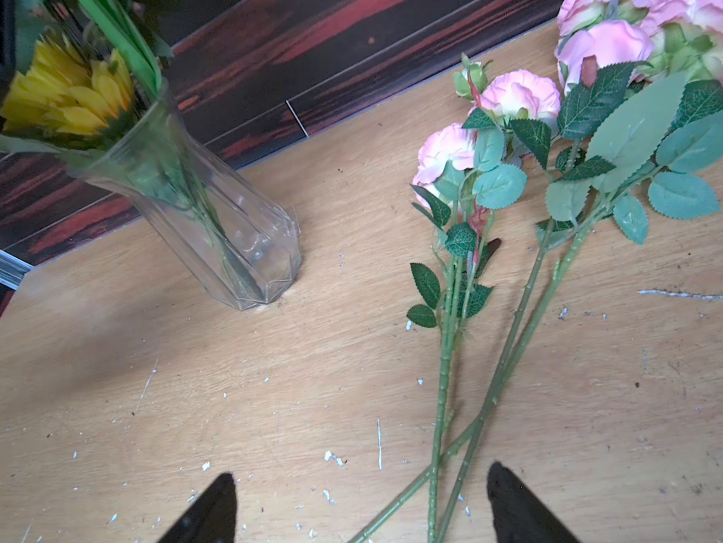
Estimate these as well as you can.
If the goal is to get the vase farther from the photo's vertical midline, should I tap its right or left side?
right
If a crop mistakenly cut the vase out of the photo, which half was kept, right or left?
right
